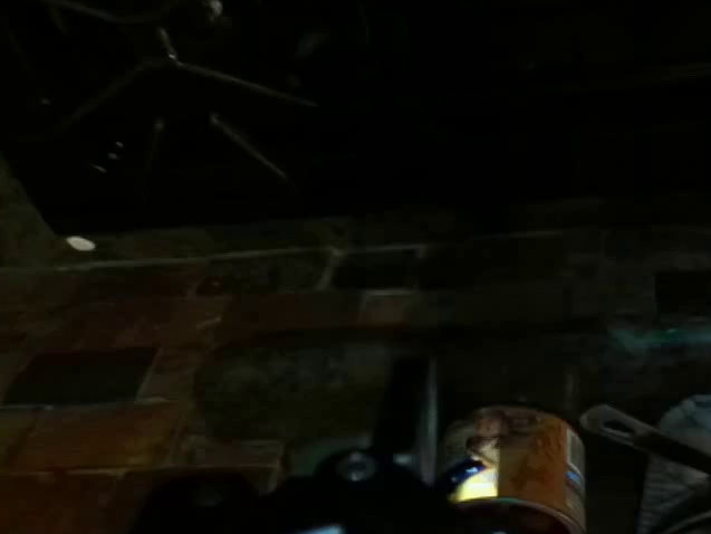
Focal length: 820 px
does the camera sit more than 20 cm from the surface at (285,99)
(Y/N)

Y

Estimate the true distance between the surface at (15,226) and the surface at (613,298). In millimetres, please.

451 mm

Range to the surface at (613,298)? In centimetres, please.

51 cm

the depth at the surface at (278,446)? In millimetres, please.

493 mm

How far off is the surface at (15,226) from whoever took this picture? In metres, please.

0.67 m

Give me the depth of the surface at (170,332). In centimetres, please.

60 cm

